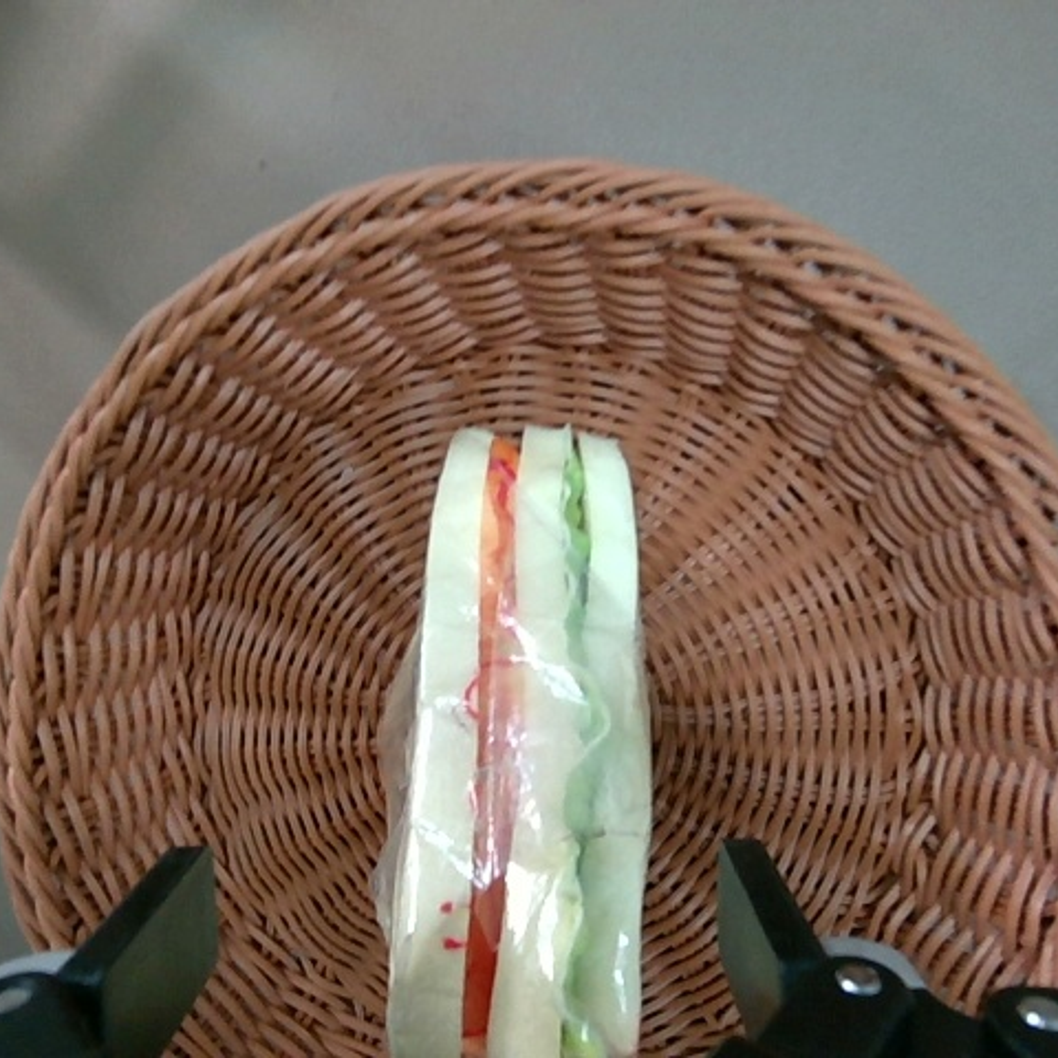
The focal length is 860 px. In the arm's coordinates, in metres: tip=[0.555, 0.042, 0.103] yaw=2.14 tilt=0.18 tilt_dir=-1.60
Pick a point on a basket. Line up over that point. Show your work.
Basket: at (212, 574)
Spot straight below the gripper: (461, 815)
Error right in the image ≈ -0.103 m
Error up in the image ≈ 0.036 m
Image right, in the arm's axes = (cos(yaw), sin(yaw)) = (cos(2.14), sin(2.14)) = (-0.539, 0.842)
Image up, in the arm's axes = (-sin(yaw), cos(yaw)) = (-0.842, -0.539)
Move = error right × image right + error up × image up = -0.103 × (-0.539, 0.842) + 0.036 × (-0.842, -0.539) = (0.025, -0.106) m
Goal = tip + move = (0.555, 0.042) + (0.025, -0.106) = (0.580, -0.064) m
Distance to move = √(0.025² + (-0.106)²) = 0.109 m
Lined up before the move (within 0.02 m)? 0.109 ≥ 0.02, so no
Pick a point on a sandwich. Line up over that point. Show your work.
Sandwich: at (525, 772)
Spot straight below the gripper: (461, 815)
Error right in the image ≈ 0.012 m
Error up in the image ≈ 0.008 m
Image right, in the arm's axes = (cos(yaw), sin(yaw)) = (cos(2.14), sin(2.14)) = (-0.539, 0.842)
Image up, in the arm's axes = (-sin(yaw), cos(yaw)) = (-0.842, -0.539)
Move = error right × image right + error up × image up = 0.012 × (-0.539, 0.842) + 0.008 × (-0.842, -0.539) = (-0.013, 0.006) m
Goal = tip + move = (0.555, 0.042) + (-0.013, 0.006) = (0.542, 0.048) m
Distance to move = √((-0.013)² + 0.006²) = 0.014 m
Lined up before the move (within 0.02 m)? 0.014 < 0.02, so yes
